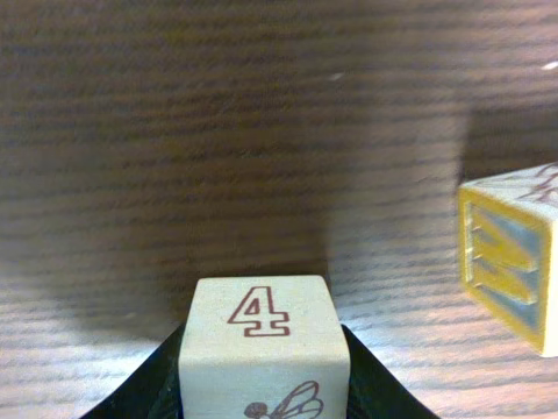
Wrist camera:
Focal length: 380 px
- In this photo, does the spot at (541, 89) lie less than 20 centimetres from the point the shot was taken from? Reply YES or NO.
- YES.
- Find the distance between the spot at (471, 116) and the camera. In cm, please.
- Looks like 8.9 centimetres.
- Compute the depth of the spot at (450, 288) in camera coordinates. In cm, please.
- Roughly 10.4 centimetres from the viewpoint.
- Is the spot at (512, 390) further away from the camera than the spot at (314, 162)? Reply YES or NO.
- YES.
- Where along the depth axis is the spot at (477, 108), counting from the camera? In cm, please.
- Maybe 8.9 centimetres.
